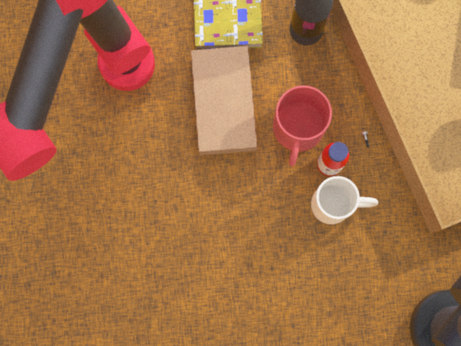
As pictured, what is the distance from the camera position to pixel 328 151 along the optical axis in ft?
4.17

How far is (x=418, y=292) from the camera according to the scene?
4.377ft

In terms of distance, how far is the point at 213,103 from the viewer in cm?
135.1

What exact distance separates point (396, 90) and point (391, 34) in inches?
3.99

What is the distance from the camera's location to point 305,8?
49.43 inches

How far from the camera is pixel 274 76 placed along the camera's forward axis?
4.575 feet

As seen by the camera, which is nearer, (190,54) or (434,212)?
(434,212)

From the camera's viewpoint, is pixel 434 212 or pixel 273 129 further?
pixel 273 129

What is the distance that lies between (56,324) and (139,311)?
0.458ft

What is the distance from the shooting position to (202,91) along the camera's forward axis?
1355mm

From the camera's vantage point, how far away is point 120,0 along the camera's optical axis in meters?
1.42

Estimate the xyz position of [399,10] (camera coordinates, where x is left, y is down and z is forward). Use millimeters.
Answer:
(-301, -289, 1411)

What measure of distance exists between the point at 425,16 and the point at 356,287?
495 mm

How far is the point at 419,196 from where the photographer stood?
132.7 cm

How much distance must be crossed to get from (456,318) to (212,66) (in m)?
0.57

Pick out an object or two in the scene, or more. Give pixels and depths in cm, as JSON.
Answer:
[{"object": "bottle", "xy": [333, 158], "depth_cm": 125.2}]

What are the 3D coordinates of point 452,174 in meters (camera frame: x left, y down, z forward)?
(-0.382, 0.002, 1.364)
